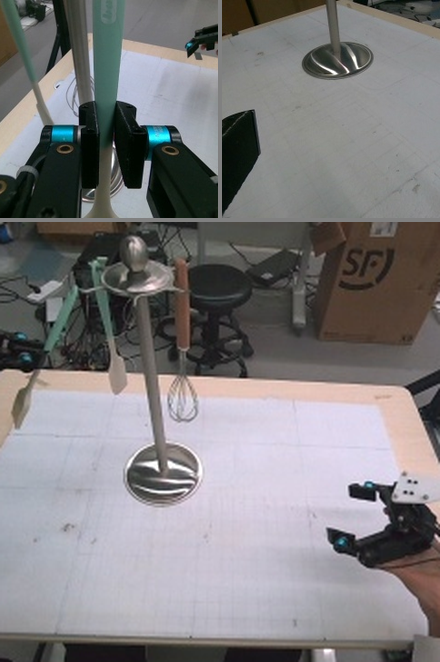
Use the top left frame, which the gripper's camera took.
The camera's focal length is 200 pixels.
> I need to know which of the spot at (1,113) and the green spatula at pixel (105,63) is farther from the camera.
the spot at (1,113)
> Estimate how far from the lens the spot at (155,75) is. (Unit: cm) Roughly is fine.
65cm
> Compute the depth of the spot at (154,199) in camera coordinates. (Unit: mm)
73mm
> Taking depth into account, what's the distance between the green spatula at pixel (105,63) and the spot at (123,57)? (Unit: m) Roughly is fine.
0.65m
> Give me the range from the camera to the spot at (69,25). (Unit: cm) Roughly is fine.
19cm
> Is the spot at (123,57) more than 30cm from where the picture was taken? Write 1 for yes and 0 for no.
1
